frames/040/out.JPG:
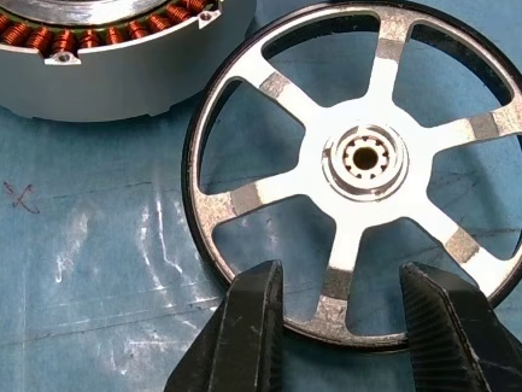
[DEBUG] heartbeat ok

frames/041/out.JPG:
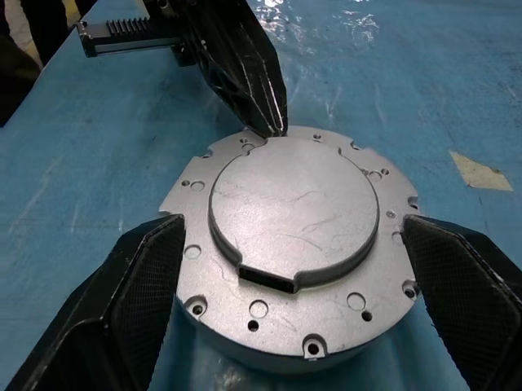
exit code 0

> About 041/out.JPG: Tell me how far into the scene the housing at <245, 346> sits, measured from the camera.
3.5 inches
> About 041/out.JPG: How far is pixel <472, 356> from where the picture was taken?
2.7 inches
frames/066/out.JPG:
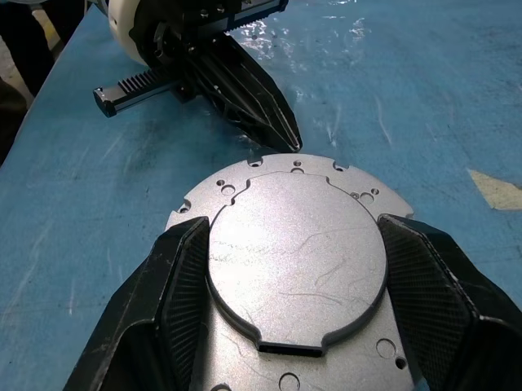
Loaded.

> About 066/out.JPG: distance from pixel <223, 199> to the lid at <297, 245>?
1.2 inches
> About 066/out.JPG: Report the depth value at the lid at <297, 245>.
3.7 inches
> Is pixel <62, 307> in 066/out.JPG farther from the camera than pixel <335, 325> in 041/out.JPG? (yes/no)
yes
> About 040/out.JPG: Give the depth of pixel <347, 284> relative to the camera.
3.9 inches
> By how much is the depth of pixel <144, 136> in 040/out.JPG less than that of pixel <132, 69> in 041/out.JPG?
4.1 inches
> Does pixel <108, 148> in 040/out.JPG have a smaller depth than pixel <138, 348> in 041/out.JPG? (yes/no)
no
